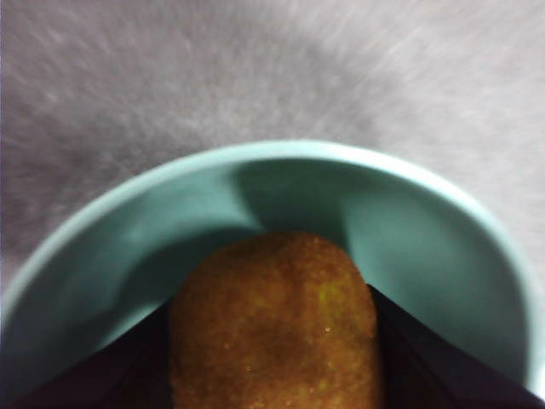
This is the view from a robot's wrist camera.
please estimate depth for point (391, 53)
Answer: ~12.6 centimetres
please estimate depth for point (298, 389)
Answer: ~7.5 centimetres
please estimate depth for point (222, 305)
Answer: ~8.4 centimetres
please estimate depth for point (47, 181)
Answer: ~12.3 centimetres
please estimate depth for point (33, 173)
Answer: ~12.2 centimetres
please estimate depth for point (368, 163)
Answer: ~8.1 centimetres
